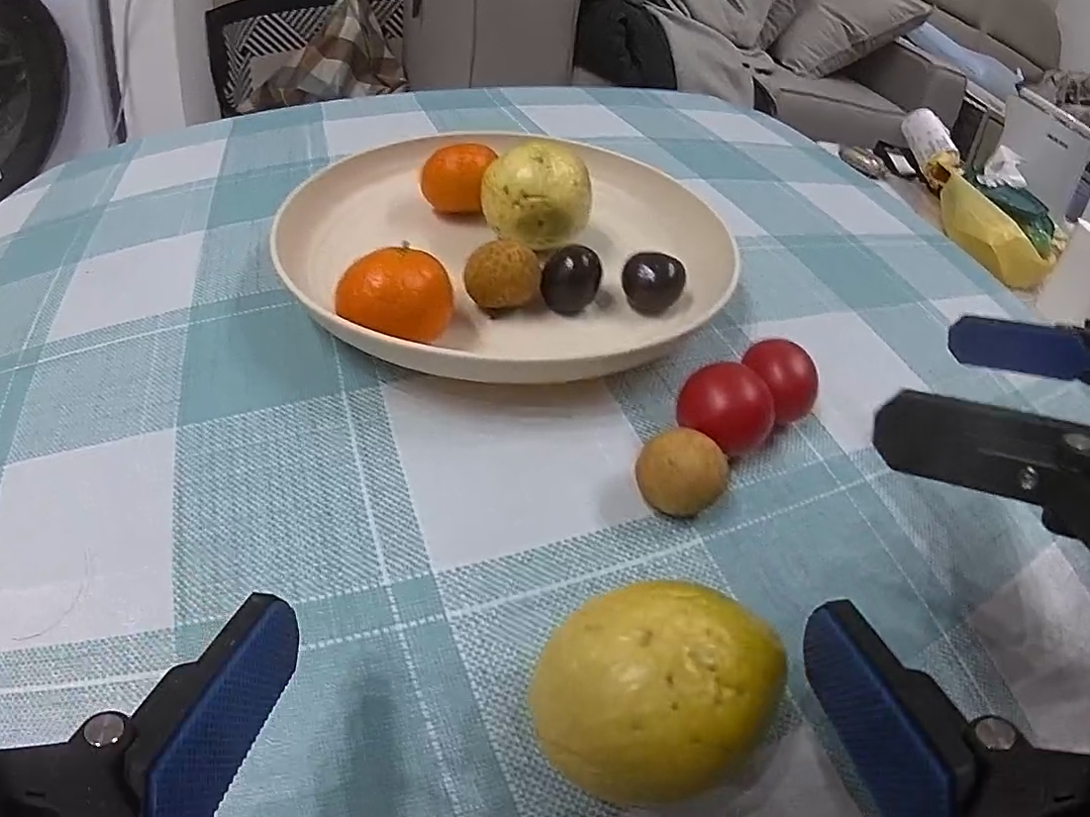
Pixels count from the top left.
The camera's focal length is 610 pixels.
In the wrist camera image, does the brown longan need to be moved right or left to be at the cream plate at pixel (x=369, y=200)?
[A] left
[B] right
A
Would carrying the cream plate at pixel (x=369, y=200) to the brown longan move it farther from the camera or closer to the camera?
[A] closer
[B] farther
A
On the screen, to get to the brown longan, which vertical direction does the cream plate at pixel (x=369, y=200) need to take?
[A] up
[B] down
B
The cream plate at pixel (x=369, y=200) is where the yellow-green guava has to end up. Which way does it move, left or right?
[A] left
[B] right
A
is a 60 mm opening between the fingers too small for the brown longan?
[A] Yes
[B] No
B
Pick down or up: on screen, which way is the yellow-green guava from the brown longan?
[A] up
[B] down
A
